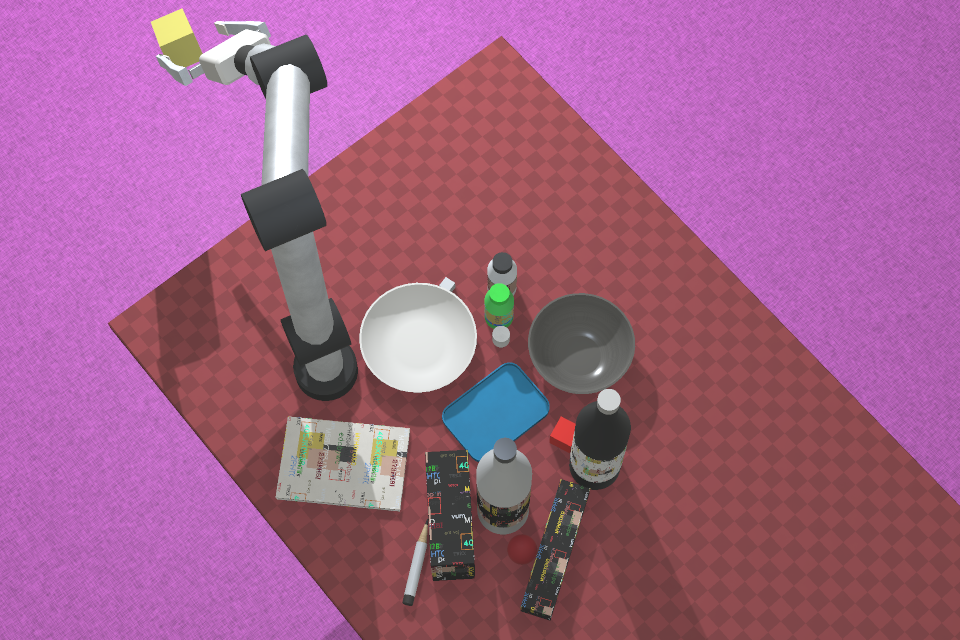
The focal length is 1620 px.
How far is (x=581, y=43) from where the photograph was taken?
3.43m

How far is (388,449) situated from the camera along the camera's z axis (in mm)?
2394

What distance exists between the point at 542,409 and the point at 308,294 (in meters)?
0.49

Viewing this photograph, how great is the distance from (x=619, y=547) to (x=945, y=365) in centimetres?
110.5

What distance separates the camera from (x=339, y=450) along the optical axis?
94.25 inches

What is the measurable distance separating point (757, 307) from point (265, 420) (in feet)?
2.52

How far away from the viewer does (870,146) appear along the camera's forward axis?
10.960 ft

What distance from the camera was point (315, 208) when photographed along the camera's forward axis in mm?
1875

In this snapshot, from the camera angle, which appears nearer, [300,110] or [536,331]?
[300,110]

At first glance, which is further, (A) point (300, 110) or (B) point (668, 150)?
(B) point (668, 150)

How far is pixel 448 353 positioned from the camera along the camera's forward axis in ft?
8.06

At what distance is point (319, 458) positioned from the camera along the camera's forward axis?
2.39m

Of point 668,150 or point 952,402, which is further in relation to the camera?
point 668,150

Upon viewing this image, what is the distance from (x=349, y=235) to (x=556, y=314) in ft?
1.16

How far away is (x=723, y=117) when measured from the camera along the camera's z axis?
3367 millimetres

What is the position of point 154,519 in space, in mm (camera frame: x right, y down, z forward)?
(-614, 377, 3056)

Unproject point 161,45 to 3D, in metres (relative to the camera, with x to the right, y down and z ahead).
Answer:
(-0.451, -0.389, 2.295)
